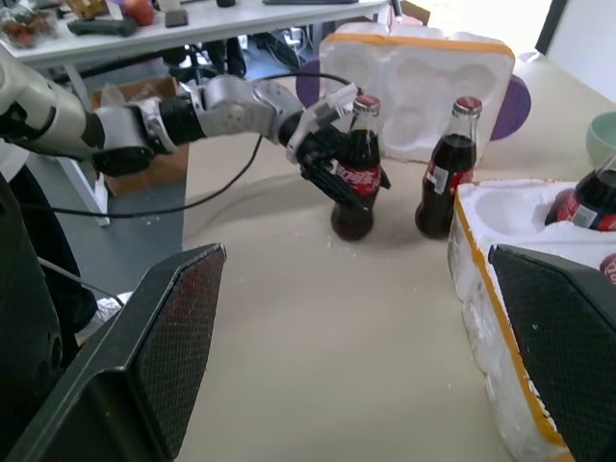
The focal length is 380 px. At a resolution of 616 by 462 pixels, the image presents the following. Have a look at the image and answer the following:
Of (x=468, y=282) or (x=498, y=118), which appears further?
(x=498, y=118)

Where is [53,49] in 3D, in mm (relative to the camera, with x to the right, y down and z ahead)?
(-717, -520, 1070)

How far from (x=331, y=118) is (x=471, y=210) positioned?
0.576 feet

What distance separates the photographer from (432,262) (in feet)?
1.52

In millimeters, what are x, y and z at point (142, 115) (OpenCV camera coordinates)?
(-187, -135, 439)

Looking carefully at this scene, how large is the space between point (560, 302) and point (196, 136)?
0.44 metres

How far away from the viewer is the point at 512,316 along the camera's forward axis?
9.3cm

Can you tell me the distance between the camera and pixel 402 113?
541mm

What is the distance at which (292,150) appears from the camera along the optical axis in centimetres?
43.4

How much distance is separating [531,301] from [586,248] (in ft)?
1.11

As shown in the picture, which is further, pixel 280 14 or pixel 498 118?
pixel 280 14

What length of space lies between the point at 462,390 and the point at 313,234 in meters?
0.25

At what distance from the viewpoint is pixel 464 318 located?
39.1 cm

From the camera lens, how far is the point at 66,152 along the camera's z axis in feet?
1.32

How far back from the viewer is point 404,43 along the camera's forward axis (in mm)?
474

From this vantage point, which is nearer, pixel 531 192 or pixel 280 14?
pixel 531 192

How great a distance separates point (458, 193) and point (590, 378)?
0.36m

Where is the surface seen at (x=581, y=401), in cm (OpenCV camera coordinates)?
(5.0, 3.0, 6.7)

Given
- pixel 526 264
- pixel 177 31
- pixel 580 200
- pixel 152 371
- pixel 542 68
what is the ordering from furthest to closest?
pixel 177 31
pixel 542 68
pixel 580 200
pixel 526 264
pixel 152 371

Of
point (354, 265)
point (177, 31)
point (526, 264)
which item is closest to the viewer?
point (526, 264)

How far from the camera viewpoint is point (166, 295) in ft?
0.23

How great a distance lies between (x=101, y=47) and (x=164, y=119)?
86.7 centimetres

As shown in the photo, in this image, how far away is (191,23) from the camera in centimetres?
115.3
